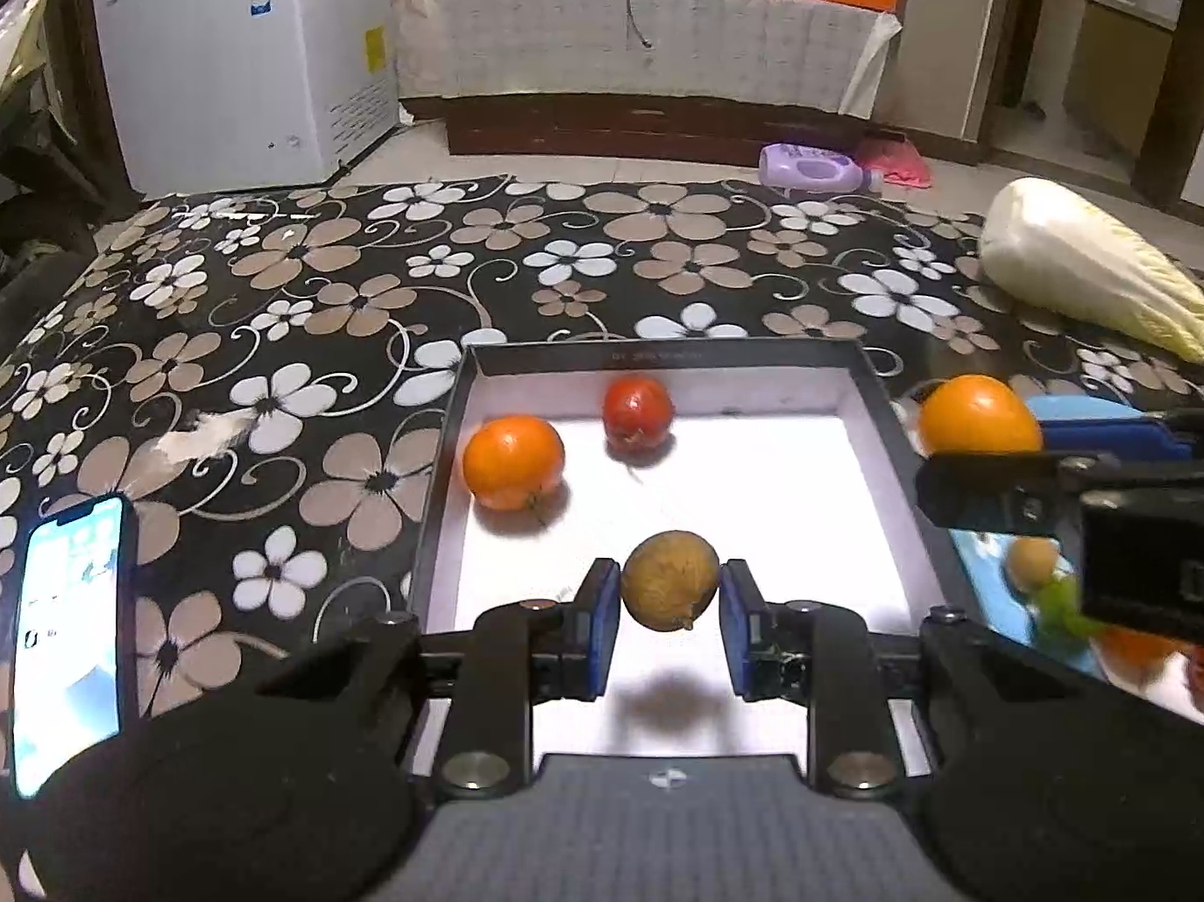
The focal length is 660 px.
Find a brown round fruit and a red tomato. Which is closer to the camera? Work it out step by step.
Brown round fruit: at (669, 581), depth ≈ 14.6 cm
Red tomato: at (638, 411), depth ≈ 26.7 cm
Depths: 14.6 < 26.7
Closer to the camera: brown round fruit
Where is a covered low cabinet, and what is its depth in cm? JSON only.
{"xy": [654, 39], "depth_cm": 146.0}
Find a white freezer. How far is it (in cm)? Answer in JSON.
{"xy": [244, 39], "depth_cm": 120.9}
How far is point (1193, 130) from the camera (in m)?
1.75
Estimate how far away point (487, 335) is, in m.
0.35
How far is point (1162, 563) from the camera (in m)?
0.07
